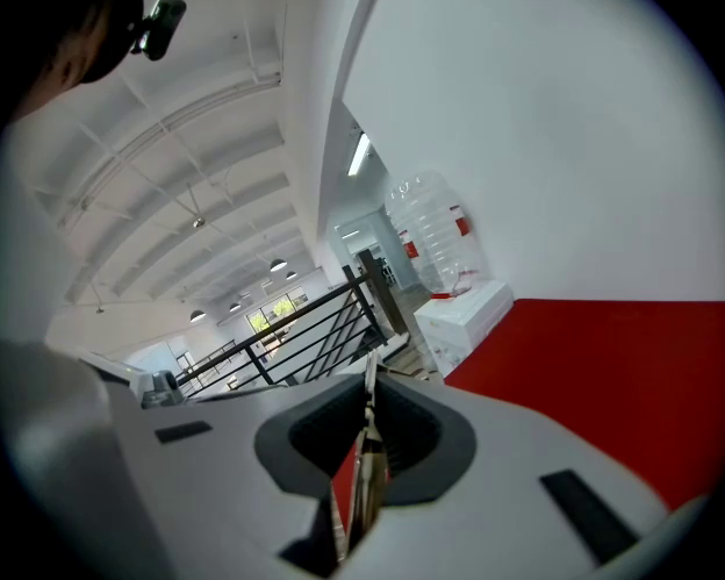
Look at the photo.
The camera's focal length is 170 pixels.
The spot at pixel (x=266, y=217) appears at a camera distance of 4.56 m.
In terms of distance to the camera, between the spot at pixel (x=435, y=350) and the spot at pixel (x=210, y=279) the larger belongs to the spot at pixel (x=210, y=279).
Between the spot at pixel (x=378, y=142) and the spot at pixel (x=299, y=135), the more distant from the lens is the spot at pixel (x=299, y=135).
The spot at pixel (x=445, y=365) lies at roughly 0.69 m from the camera.
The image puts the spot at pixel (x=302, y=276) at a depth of 5.32 m.
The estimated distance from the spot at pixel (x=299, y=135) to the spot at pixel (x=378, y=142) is 1.53 m.
